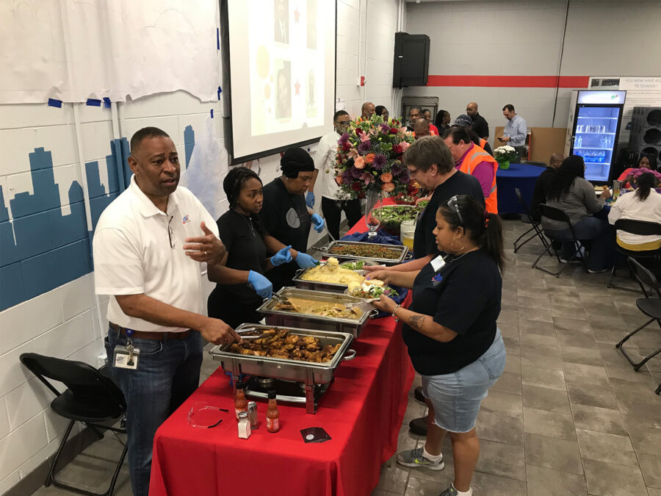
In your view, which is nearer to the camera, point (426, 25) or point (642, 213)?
point (642, 213)

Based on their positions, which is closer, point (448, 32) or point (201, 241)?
point (201, 241)

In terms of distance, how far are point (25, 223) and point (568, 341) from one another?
390 centimetres

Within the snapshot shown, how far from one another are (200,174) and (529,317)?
10.3 feet

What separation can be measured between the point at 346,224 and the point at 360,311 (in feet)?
17.0

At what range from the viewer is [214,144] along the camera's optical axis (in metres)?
3.73

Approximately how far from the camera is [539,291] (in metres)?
5.18

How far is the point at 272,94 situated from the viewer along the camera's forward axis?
453cm

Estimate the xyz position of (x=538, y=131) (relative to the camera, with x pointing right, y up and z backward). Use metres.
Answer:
(4.16, 2.34, -10.03)

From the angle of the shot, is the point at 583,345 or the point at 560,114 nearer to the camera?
the point at 583,345

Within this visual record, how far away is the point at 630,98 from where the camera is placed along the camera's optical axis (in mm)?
9406

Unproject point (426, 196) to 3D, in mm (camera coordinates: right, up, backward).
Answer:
(881, 473, -4609)

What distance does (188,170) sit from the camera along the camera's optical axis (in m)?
3.43

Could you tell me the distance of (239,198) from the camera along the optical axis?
2.41 metres

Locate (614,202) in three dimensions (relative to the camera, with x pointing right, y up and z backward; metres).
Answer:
(3.06, 0.49, -5.40)

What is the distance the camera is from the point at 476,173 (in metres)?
4.01

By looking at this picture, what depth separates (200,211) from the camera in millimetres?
2080

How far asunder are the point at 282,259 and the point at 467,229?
3.49 ft

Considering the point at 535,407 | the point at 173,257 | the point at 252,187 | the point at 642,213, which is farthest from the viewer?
the point at 642,213

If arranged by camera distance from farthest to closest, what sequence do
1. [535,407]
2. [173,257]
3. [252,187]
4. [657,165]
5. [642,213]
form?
[657,165] > [642,213] > [535,407] > [252,187] > [173,257]

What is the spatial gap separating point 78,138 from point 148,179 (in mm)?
901

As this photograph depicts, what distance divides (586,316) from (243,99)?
11.7 feet

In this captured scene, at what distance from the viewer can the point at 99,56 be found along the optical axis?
251 cm
